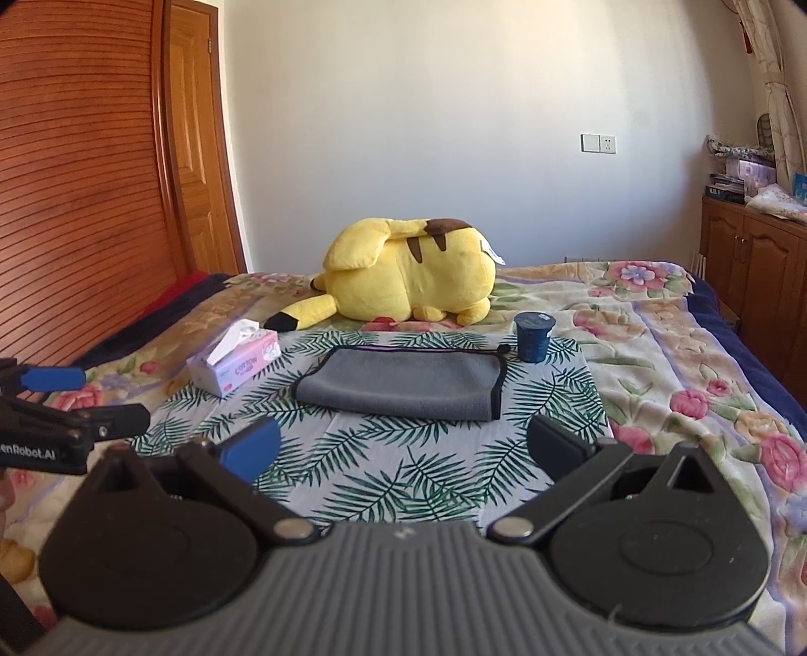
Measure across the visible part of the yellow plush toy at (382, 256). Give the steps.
Real size ~ 21.2 cm
Edge pixels: (381, 218), (384, 316)
Apparent size = sqrt((384 - 381)**2 + (316 - 218)**2) = 98 px
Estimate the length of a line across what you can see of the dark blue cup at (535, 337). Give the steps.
Real size ~ 8.1 cm
Edge pixels: (535, 312), (535, 363)
Apparent size = 363 - 312 = 51 px
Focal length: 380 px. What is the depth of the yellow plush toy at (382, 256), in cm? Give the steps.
Distance from the camera = focal length * real size / apparent size = 380 * 21.2 / 98 = 82.2 cm
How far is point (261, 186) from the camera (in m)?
1.813
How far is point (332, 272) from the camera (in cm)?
78.9
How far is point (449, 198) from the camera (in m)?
1.644
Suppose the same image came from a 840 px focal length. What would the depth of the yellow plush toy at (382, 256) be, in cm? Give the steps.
Distance from the camera = focal length * real size / apparent size = 840 * 21.2 / 98 = 181.7 cm
